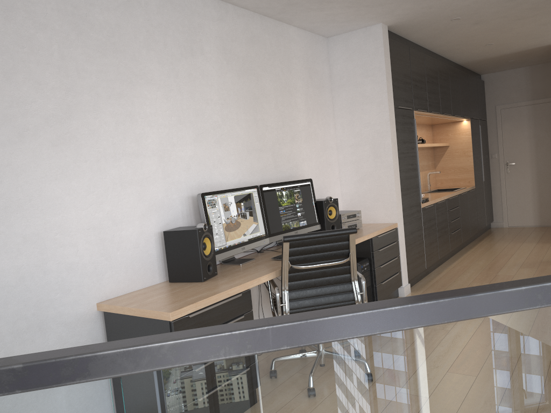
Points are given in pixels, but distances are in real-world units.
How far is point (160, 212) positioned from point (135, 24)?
1173mm

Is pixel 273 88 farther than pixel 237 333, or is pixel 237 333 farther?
pixel 273 88

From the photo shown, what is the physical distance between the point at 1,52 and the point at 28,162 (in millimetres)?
534

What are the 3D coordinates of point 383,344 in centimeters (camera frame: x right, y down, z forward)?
(21, 27, 93)

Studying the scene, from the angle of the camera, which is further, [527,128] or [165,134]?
[527,128]

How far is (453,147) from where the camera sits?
24.9 feet

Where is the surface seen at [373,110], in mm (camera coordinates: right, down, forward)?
(973, -957, 4753)

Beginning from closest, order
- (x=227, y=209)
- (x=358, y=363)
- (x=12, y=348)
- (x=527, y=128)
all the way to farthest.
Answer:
(x=358, y=363) < (x=12, y=348) < (x=227, y=209) < (x=527, y=128)

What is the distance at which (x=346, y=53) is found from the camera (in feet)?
15.9

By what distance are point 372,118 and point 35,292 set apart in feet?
11.4

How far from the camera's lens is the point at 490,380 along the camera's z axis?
38.2 inches

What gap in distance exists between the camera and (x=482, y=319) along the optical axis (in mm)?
959

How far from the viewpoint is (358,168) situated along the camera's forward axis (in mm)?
4919

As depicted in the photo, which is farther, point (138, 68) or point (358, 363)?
point (138, 68)

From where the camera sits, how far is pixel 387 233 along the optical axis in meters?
4.50

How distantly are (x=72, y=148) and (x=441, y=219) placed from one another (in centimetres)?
466

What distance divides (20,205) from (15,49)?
30.1 inches

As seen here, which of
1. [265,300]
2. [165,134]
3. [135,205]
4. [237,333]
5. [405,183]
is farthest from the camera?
[405,183]

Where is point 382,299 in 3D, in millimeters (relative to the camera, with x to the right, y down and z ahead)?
(985, 851, 4377)

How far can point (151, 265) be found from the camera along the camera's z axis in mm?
2966

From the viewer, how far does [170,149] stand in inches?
123

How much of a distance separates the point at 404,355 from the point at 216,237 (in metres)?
2.34

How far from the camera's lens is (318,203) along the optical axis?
4314 mm
